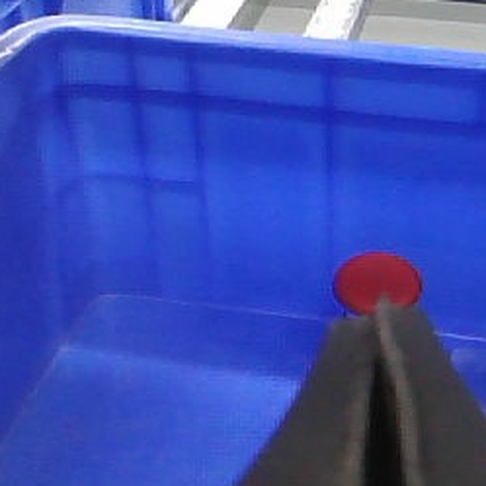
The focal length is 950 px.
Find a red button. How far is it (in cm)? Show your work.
Pixel: (371, 278)
Opposite edges: (334, 283), (420, 283)
Size in pixels = 420 - 334 = 86 px
Physical size: about 3.7 cm
Depth = focal length * physical size / size in pixels = 950 * 3.7 / 86 = 40.9 cm
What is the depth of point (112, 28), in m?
0.428
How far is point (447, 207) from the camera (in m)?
0.442
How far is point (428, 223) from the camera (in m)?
0.449
